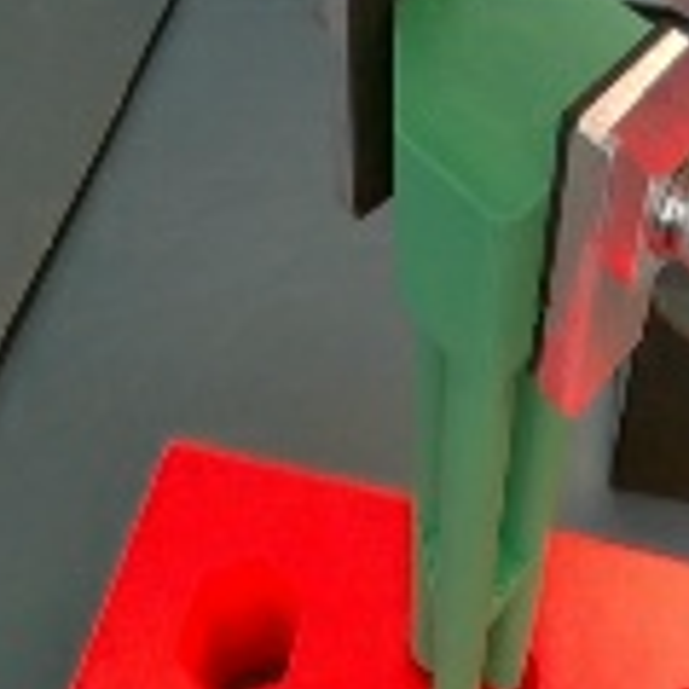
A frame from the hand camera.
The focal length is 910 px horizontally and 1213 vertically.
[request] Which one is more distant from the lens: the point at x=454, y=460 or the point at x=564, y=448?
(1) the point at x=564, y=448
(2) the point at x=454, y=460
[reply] 1
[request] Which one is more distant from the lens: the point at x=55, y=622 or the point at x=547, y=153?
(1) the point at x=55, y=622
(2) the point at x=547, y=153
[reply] 1
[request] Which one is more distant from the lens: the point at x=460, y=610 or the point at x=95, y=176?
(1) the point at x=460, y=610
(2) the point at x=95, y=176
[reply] 2
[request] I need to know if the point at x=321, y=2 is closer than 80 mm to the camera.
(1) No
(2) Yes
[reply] 1
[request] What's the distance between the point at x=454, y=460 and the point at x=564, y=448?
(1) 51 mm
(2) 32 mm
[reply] 2
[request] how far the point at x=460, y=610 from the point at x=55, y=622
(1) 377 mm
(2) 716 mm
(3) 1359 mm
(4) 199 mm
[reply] 4
